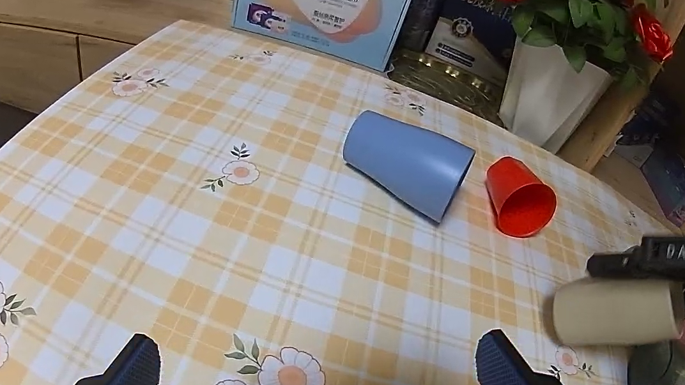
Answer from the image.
To drag the blue cup at (x=419, y=165) away from the white vase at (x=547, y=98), should I pull it rightward in the picture?
[A] yes
[B] no
B
Suppose someone exchanges the positions of the white vase and the blue cup at (x=419, y=165); where would the blue cup at (x=419, y=165) sit relative to the white vase in the photo, left or right?
[A] left
[B] right
B
Does the white vase miss out on being the more distant of it and the blue cup at (x=419, y=165) from the lens?
[A] yes
[B] no
B
If the arm drove the camera straight at either of the blue cup at (x=419, y=165) or the white vase at the same speed, which would leave more time to stop before impact?
[A] the white vase
[B] the blue cup
A
